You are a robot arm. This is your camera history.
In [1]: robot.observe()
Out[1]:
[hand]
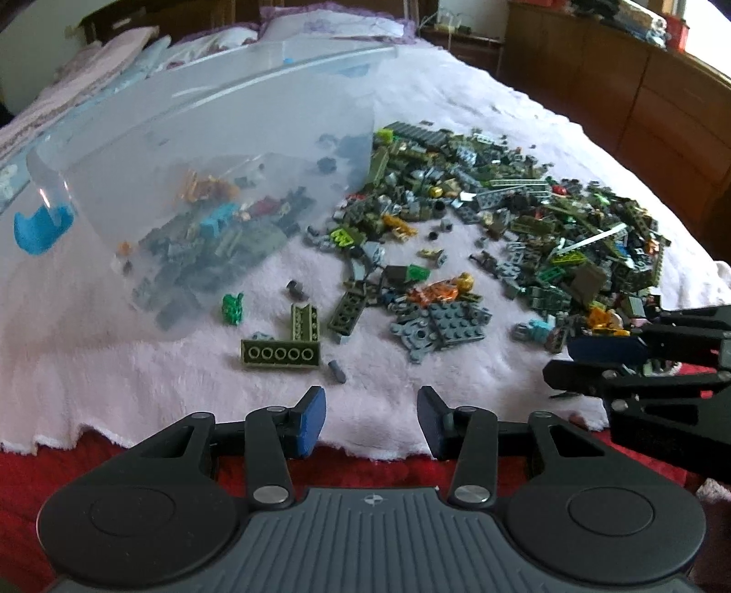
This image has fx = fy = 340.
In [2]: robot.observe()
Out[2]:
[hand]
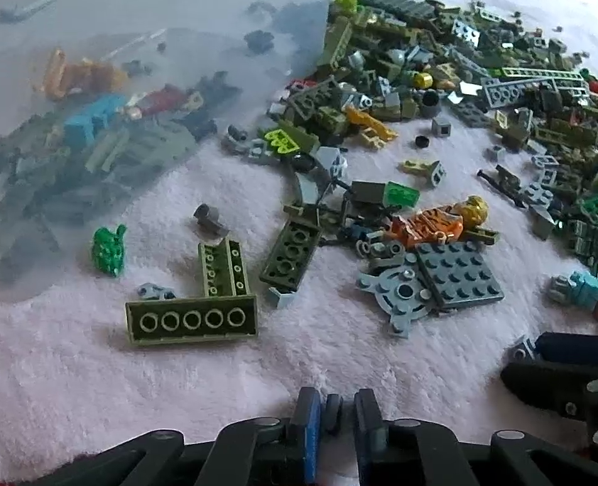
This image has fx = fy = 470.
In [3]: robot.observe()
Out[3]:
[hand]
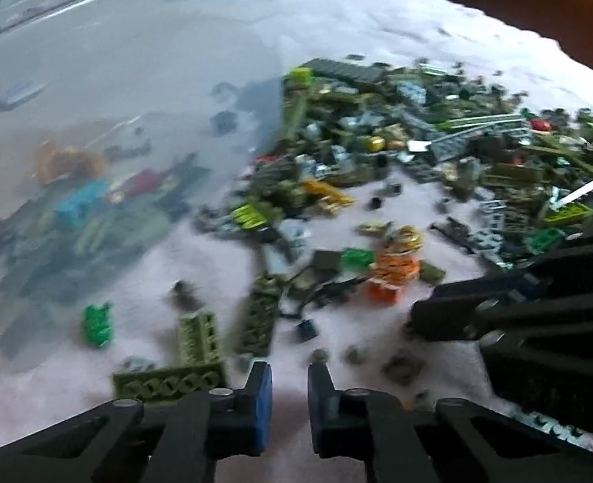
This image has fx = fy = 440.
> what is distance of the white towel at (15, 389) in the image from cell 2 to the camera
15.1 centimetres.
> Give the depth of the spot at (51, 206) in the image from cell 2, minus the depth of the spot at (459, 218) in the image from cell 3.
-7.7 centimetres.
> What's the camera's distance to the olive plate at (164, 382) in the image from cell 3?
16.6 centimetres.
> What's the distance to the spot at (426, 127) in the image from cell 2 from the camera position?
26.3 centimetres.
